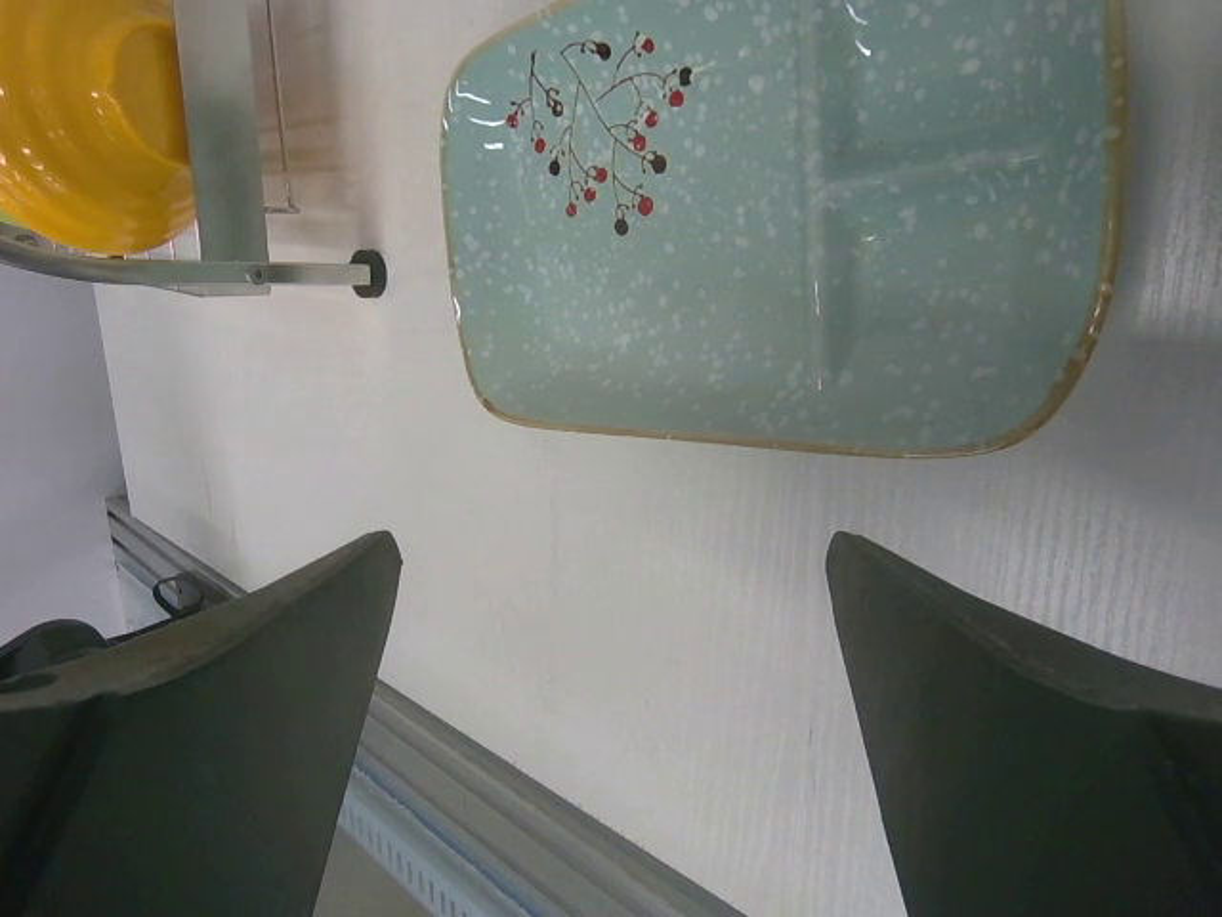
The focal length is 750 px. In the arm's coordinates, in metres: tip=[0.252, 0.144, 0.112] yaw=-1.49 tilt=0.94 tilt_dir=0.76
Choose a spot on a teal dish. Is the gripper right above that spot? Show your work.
Teal dish: pixel (799, 224)
Where the gripper would land: (832, 471)
Error right in the picture ≈ -0.008 m
Error up in the picture ≈ 0.071 m
Picture right, in the arm's axes = (cos(yaw), sin(yaw)) = (cos(-1.49), sin(-1.49)) = (0.081, -0.997)
Picture up, in the arm's axes = (-sin(yaw), cos(yaw)) = (0.997, 0.081)
Move = error right * picture right + error up * picture up = -0.008 * (0.081, -0.997) + 0.071 * (0.997, 0.081) = (0.070, 0.014) m
Goal = tip + move = (0.252, 0.144) + (0.070, 0.014) = (0.322, 0.158) m
Length of the move = sqrt(0.070^2 + 0.014^2) = 0.071 m
Lined up (within 0.02 m)? 0.071 >= 0.02, so no
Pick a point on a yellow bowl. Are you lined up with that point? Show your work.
Yellow bowl: pixel (96, 163)
Where the gripper would land: (832, 471)
Error right in the picture ≈ -0.260 m
Error up in the picture ≈ 0.106 m
Picture right, in the arm's axes = (cos(yaw), sin(yaw)) = (cos(-1.49), sin(-1.49)) = (0.081, -0.997)
Picture up, in the arm's axes = (-sin(yaw), cos(yaw)) = (0.997, 0.081)
Move = error right * picture right + error up * picture up = -0.260 * (0.081, -0.997) + 0.106 * (0.997, 0.081) = (0.085, 0.268) m
Goal = tip + move = (0.252, 0.144) + (0.085, 0.268) = (0.337, 0.412) m
Length of the move = sqrt(0.085^2 + 0.268^2) = 0.281 m
Lined up (within 0.02 m)? 0.281 >= 0.02, so no
